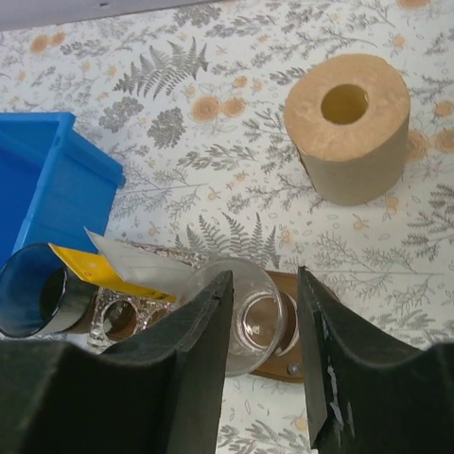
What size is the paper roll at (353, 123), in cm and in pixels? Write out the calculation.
Actual span: about 13.7 cm
Opposite edges: (324, 63), (386, 190)
Span in pixels = sqrt((386 - 324)^2 + (190 - 63)^2) = 141 px
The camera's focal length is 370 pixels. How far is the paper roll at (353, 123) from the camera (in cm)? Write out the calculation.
Distance = focal length * actual span / span in pixels = 370 * 13.7 / 141 = 36.0 cm
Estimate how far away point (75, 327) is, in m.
0.342
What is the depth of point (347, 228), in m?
0.392
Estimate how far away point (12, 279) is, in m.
0.340
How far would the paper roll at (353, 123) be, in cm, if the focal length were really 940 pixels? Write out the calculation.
Distance = focal length * actual span / span in pixels = 940 * 13.7 / 141 = 91.3 cm
